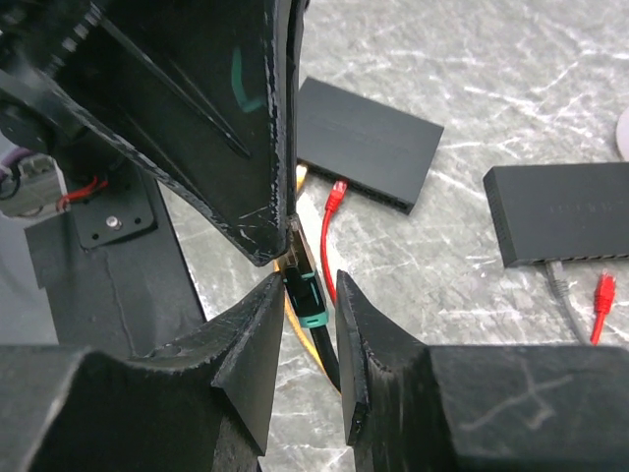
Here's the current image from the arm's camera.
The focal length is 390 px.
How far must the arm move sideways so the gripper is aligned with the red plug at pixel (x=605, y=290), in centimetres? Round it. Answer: Right: 27 cm.
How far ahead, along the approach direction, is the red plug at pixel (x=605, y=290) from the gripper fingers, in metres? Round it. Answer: 0.11 m.
